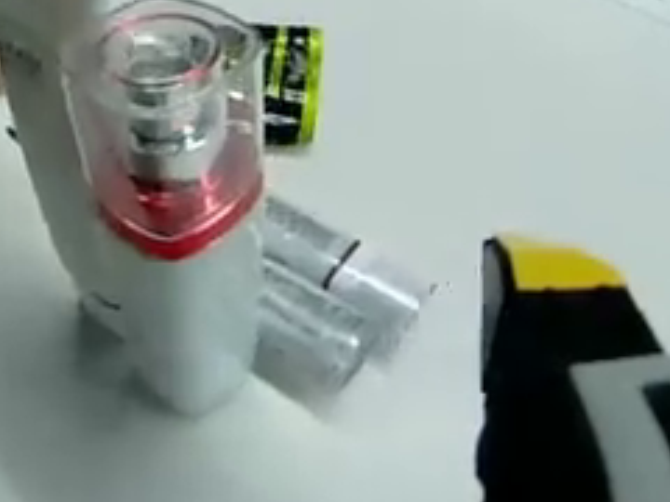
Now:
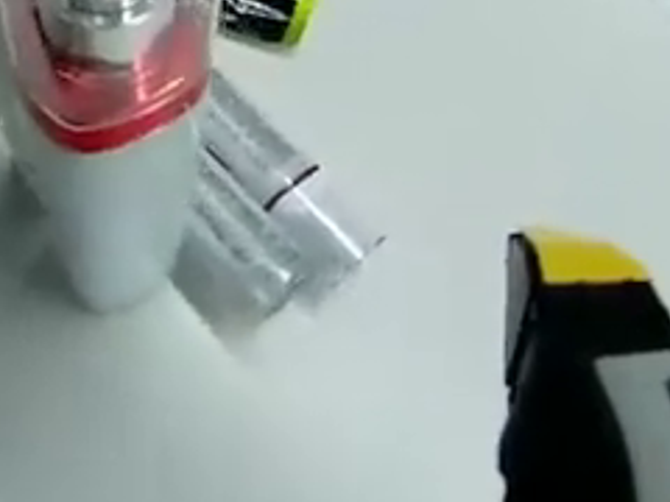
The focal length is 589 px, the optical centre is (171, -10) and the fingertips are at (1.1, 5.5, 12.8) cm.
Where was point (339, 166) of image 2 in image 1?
[377, 237]
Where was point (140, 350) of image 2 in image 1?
[235, 437]
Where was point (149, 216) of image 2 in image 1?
[225, 317]
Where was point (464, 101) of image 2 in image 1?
[475, 152]
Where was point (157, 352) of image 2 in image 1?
[250, 436]
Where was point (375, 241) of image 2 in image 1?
[428, 290]
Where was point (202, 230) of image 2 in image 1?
[272, 319]
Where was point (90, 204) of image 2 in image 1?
[182, 307]
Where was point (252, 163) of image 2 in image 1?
[303, 250]
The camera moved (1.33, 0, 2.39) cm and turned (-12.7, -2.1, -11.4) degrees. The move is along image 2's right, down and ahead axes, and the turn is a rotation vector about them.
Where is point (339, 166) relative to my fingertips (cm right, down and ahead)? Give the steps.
Same point in image 1: (377, 237)
Lens distortion: too large to triangulate
Estimated depth ≈ 24.7 cm
Right of the camera ≈ 7.5 cm
Down from the camera ≈ 7.9 cm
Offset = (right, down, depth) - fingertips = (7.5, 7.9, 24.7) - (1.1, 5.5, 12.8) = (6.4, 2.4, 11.9) cm
Between the fingers? no
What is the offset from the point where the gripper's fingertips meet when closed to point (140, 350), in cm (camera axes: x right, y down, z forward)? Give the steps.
Same point in image 1: (235, 437)
Lens distortion: too large to triangulate
Estimated depth ≈ 18.3 cm
Right of the camera ≈ -1.1 cm
Down from the camera ≈ 13.0 cm
Offset = (right, down, depth) - fingertips = (-1.1, 13.0, 18.3) - (1.1, 5.5, 12.8) = (-2.2, 7.5, 5.5) cm
Between the fingers? no
